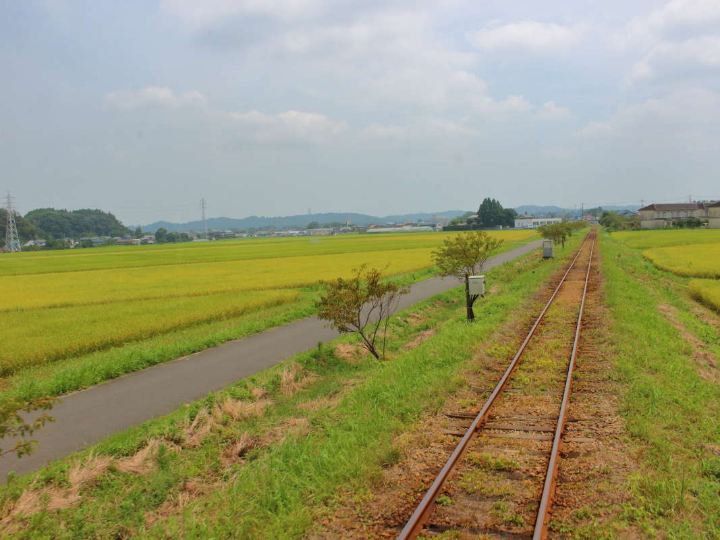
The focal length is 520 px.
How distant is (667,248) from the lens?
50.4 meters

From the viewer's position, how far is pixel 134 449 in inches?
317

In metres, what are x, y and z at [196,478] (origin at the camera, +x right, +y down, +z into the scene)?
(-2.32, 2.95, 7.33)

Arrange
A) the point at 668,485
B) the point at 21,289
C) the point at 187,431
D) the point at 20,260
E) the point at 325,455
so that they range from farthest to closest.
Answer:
the point at 20,260 → the point at 21,289 → the point at 187,431 → the point at 325,455 → the point at 668,485

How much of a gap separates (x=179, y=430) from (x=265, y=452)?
6.04 feet

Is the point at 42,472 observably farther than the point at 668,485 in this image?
Yes

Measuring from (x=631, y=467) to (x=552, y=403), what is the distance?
233 centimetres

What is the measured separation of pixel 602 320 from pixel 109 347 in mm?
14747

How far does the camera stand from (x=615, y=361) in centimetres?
1072

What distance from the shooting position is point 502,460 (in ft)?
21.2

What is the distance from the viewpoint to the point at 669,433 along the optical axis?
282 inches

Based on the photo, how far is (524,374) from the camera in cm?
1037

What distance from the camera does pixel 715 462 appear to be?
634 cm

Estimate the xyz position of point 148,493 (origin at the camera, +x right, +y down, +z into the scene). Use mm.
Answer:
(-2853, 3005, 6956)

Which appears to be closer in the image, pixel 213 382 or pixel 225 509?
pixel 225 509

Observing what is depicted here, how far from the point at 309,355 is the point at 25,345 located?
347 inches

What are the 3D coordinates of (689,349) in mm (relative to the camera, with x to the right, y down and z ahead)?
(7614, 1851, 12030)

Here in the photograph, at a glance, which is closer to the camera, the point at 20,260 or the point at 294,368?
the point at 294,368

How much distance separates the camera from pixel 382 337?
16.5 meters

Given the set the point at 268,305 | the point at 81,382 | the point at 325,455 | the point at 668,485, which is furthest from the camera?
the point at 268,305

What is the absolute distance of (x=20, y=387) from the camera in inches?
436

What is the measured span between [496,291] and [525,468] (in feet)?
62.4

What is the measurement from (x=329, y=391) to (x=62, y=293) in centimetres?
2412
